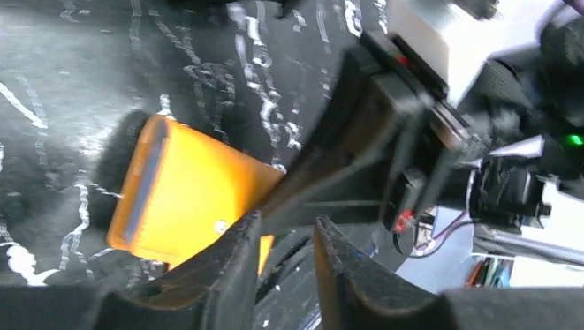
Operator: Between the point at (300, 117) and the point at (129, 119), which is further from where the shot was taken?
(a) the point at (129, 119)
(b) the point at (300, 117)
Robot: b
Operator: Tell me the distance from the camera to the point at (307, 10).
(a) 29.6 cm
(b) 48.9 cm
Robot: a
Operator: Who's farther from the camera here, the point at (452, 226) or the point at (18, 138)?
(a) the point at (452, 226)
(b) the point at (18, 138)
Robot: a
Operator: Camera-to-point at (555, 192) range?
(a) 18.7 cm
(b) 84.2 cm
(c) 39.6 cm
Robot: c
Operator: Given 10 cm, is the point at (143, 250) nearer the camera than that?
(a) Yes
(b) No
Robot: b
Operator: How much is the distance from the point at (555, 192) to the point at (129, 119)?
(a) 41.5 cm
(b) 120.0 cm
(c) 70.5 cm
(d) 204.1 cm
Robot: a
